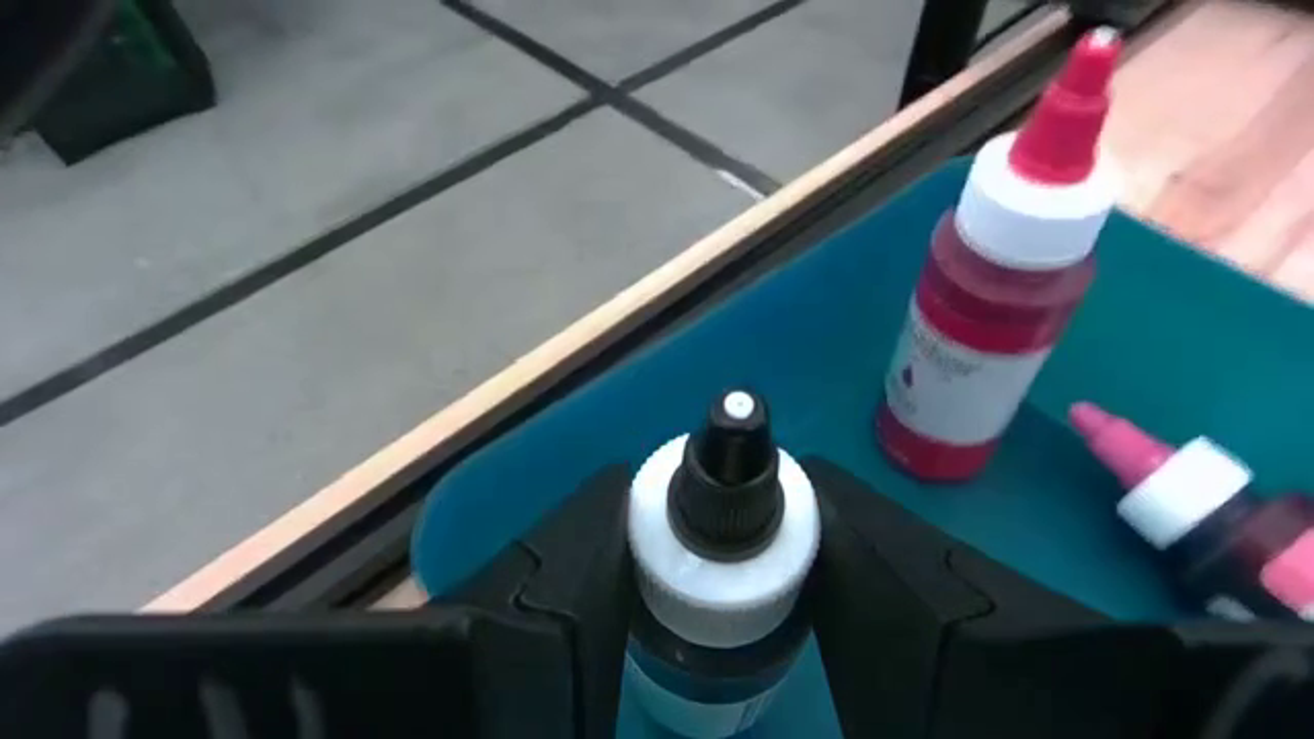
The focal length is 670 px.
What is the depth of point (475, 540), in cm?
13.3
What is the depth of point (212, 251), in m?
1.64
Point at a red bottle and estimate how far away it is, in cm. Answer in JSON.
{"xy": [998, 286], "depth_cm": 13.9}
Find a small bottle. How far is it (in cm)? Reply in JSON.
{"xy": [725, 536], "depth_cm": 8.3}
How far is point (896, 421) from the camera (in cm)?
18.9
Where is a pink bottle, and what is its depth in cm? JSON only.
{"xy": [1210, 501], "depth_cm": 15.8}
